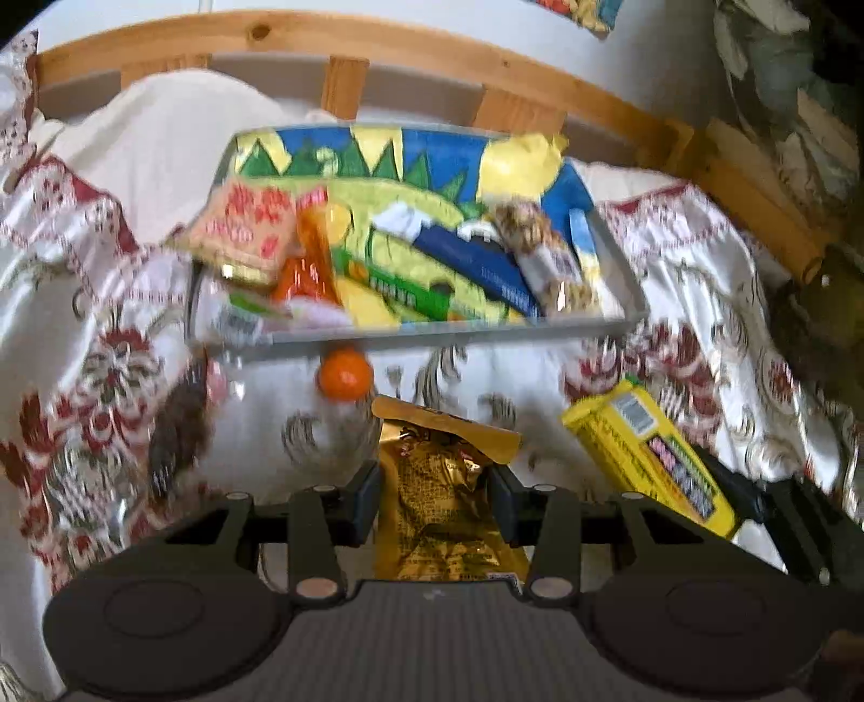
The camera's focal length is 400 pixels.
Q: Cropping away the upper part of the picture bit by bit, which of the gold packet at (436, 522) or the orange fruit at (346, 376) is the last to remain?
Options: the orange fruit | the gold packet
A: the gold packet
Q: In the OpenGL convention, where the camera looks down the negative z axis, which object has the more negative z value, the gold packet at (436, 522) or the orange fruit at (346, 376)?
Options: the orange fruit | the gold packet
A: the orange fruit
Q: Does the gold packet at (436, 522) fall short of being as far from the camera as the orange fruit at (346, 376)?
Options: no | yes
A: yes
